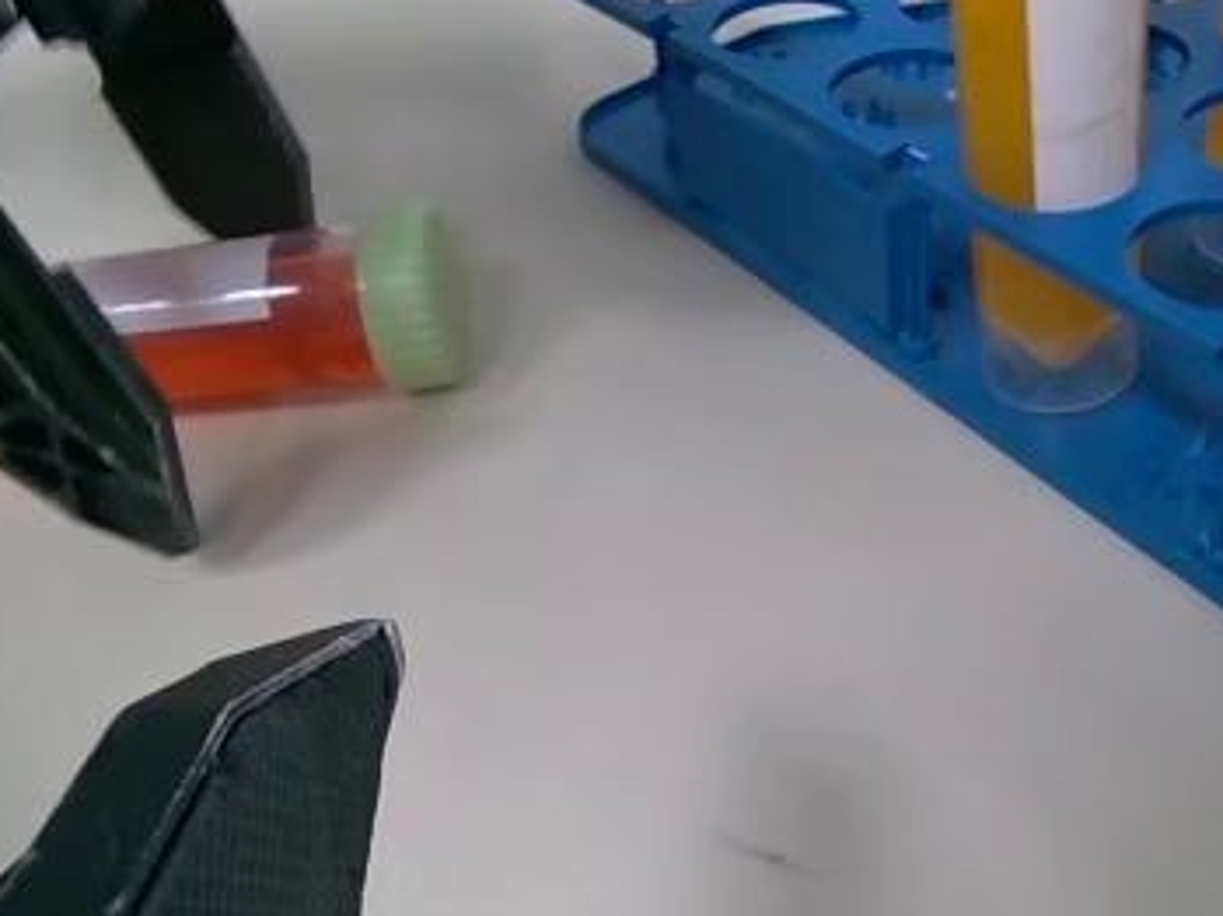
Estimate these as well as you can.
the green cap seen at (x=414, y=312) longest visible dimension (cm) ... 3.4
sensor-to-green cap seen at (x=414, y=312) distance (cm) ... 25.3
